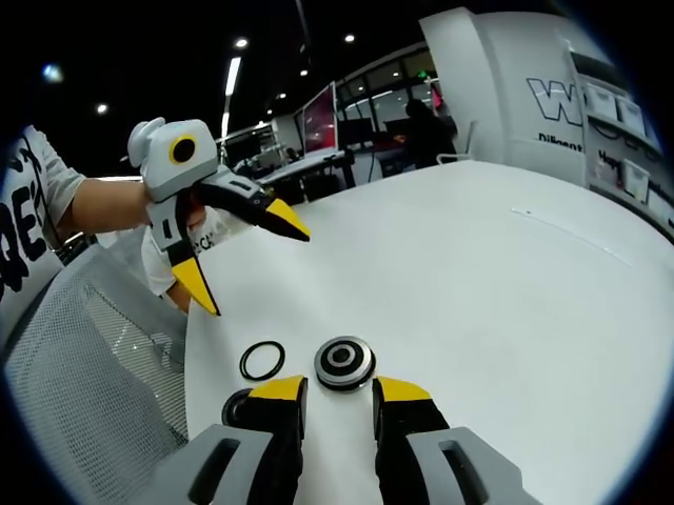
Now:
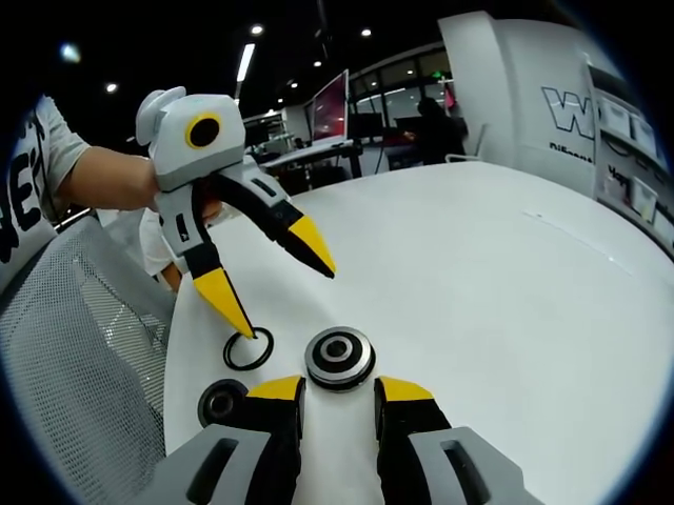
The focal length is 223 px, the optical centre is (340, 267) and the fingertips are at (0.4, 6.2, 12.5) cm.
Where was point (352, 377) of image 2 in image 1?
[355, 379]
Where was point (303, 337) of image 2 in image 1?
[311, 347]
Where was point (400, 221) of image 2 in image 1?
[394, 230]
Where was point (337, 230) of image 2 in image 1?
[332, 241]
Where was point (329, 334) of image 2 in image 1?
[334, 343]
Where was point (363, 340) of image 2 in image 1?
[364, 346]
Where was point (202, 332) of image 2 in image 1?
[218, 347]
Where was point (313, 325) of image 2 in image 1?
[318, 335]
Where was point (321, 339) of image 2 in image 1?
[328, 347]
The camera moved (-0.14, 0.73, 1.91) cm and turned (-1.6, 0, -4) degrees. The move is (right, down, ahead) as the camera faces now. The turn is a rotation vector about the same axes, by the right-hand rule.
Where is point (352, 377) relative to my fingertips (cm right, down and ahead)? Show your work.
In image 1: (355, 379)
Lens distortion: small
Without the rotation = (355, 379) rotated by (1.6, 0, 4) degrees = (347, 372)
Disparity in x = 347 - 352 = -5 px, too small to triangulate
Estimated depth ≈ 11.4 cm
Right of the camera ≈ 0.7 cm
Down from the camera ≈ 6.2 cm
From the fingertips = (right, down, depth) - fingertips = (0.7, 6.2, 11.4) - (0.4, 6.2, 12.5) = (0.3, 0.0, -1.1) cm
Is that point where the fingertips would close? yes
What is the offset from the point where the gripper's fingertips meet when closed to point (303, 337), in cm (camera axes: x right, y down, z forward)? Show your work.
In image 1: (311, 347)
Lens distortion: small
Without the rotation = (311, 347) rotated by (1.6, 0, 4) degrees = (306, 338)
Disparity in x = 306 - 303 = 3 px, too small to triangulate
Estimated depth ≈ 16.5 cm
Right of the camera ≈ -2.8 cm
Down from the camera ≈ 5.4 cm
From the fingertips = (right, down, depth) - fingertips = (-2.8, 5.4, 16.5) - (0.4, 6.2, 12.5) = (-3.2, -0.8, 4.0) cm
Is that point where the fingertips would close? no
